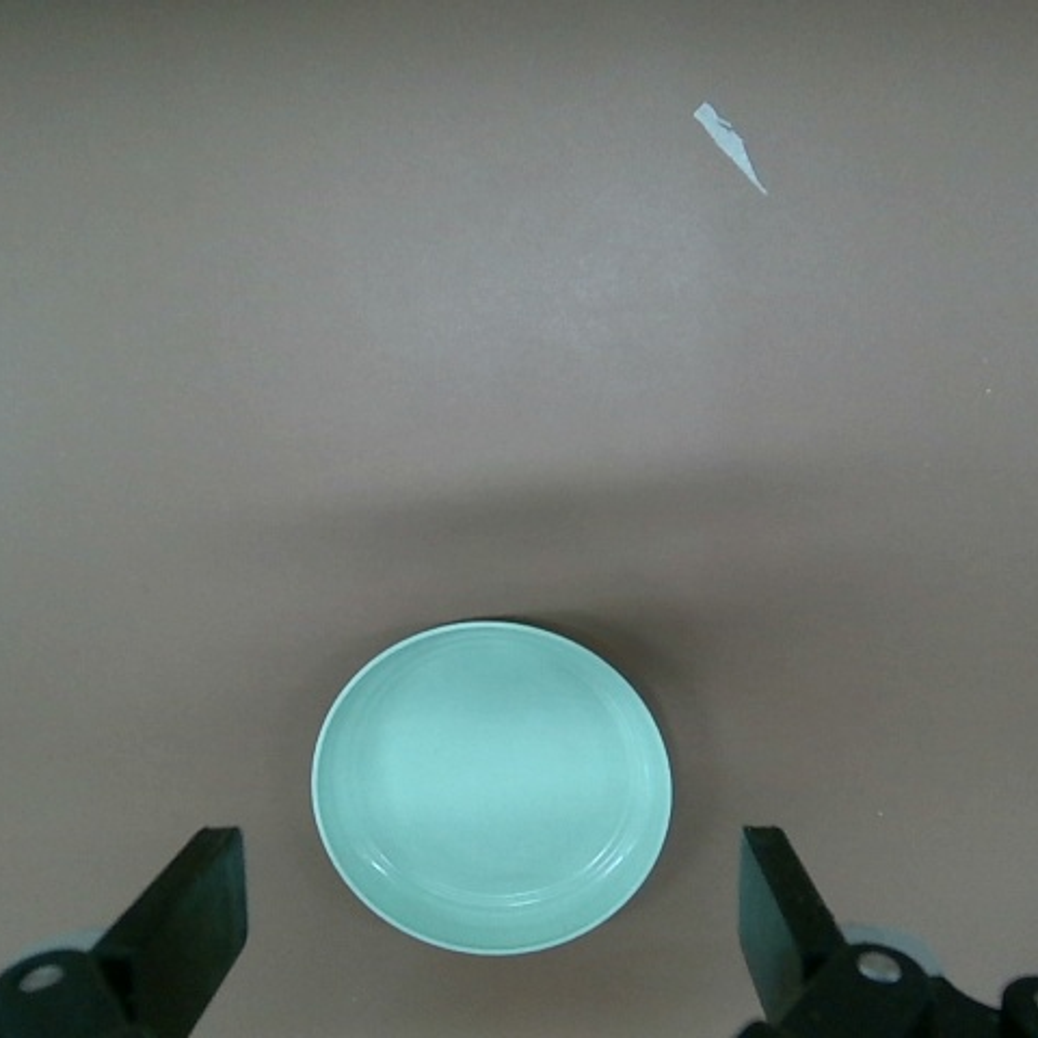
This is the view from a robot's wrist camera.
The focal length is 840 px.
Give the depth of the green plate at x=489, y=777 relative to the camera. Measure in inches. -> 18.7 in
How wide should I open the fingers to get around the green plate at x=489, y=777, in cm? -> 19.5 cm
